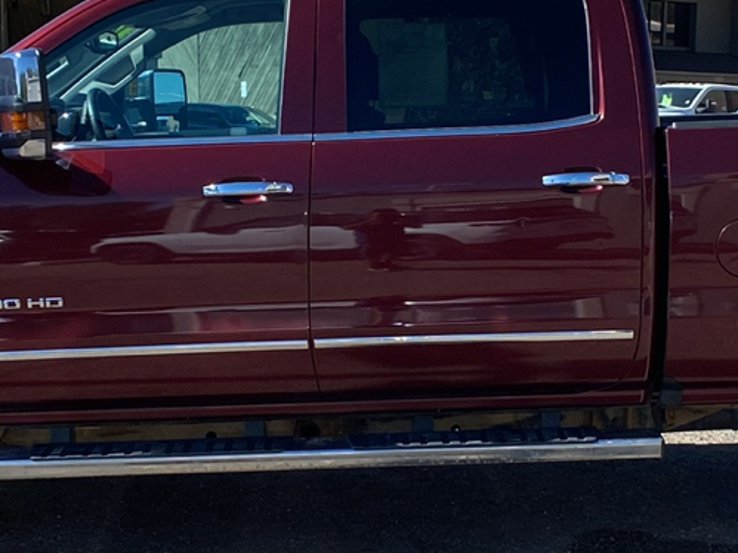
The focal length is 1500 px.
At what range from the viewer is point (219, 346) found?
15.8ft

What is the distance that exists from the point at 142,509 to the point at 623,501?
188 cm

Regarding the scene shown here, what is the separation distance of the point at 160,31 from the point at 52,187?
0.62 metres

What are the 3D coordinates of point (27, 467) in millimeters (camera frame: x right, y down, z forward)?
(-1056, 602, 4809)

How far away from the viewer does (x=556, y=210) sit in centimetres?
473

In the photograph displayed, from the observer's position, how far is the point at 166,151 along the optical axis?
15.9 feet

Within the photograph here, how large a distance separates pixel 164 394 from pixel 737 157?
78.3 inches

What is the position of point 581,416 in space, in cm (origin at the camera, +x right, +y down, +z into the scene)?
(72, 47, 498)

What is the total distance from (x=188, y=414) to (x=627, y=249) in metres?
1.53

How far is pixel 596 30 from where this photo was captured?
4927mm

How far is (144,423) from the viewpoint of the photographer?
5.00 m

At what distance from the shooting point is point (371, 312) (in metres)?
4.79

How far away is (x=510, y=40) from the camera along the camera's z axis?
16.3 ft

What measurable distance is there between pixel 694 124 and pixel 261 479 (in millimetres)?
2572

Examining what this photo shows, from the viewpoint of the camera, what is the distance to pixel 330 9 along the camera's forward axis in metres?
4.97

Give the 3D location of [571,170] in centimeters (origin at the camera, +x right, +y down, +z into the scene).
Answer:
(65, -33, 473)

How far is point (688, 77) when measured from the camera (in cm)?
4392

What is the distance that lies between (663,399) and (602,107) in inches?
38.7
